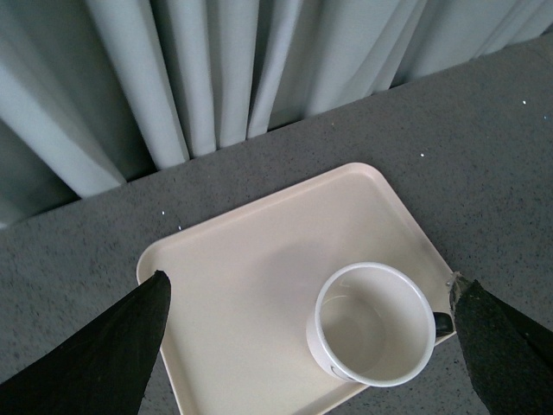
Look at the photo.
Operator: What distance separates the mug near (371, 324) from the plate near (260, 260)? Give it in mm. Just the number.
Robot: 132
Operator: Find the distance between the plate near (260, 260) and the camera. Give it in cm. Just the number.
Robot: 37.6
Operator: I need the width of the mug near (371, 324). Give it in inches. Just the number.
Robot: 3.7
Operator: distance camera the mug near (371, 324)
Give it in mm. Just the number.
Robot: 347
